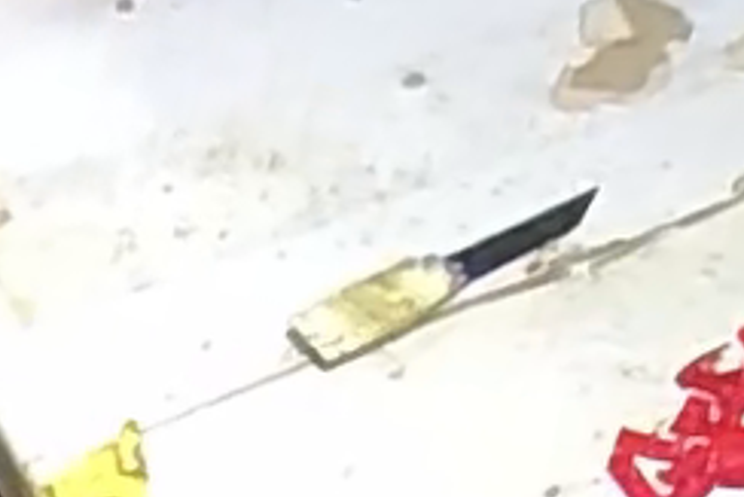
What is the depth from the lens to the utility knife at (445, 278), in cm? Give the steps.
Edges: (294, 347), (597, 194)
Physical size parallel to the image plane ~ 7.0 cm
Size in pixels = sqrt((597 - 294)**2 + (347 - 194)**2) = 339 px
Focal length ~ 1760 px
Depth = focal length * physical size / size in pixels = 1760 * 7.0 / 339 = 36.3 cm
